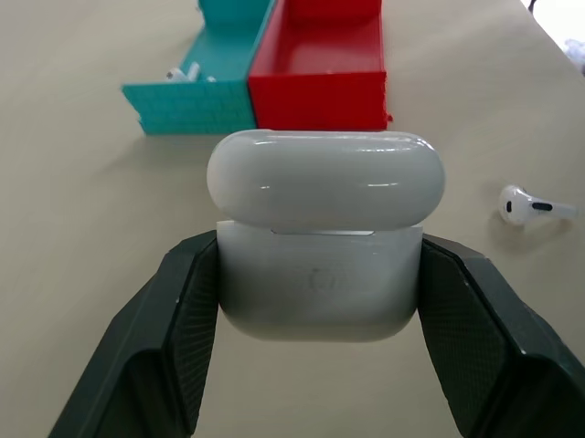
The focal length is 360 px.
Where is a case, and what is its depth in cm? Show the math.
Location: (324, 228)
Edges: (323, 340), (326, 131)
Size in the image = √((326 - 323)² + (340 - 131)²) = 209 px
Physical size ≈ 5.0 cm
Distance from the camera = focal length × physical size / size in the image = 360 × 5.0 / 209 = 8.6 cm
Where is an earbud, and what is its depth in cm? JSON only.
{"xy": [535, 205], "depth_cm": 20.8}
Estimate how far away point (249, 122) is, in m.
0.28
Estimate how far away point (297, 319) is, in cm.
8.5
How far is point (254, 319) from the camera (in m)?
0.09
